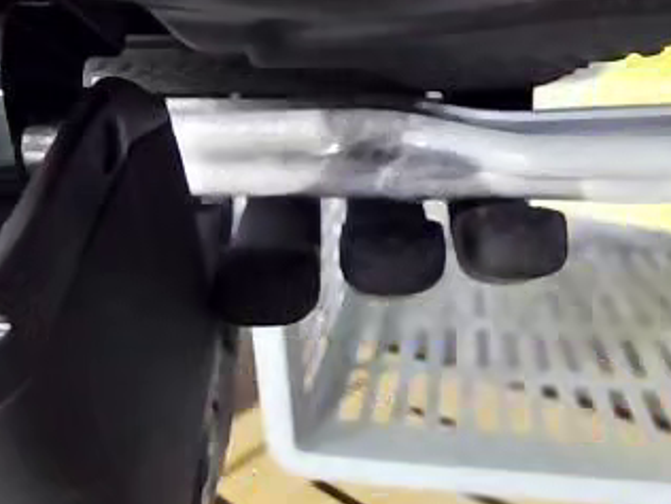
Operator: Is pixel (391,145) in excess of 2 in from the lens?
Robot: Yes.
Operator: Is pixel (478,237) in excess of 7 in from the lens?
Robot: No.
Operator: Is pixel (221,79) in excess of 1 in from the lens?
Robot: Yes.
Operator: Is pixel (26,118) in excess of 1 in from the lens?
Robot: Yes.
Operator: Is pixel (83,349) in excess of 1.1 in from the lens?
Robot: Yes.
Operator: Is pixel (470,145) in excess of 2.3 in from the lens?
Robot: Yes.
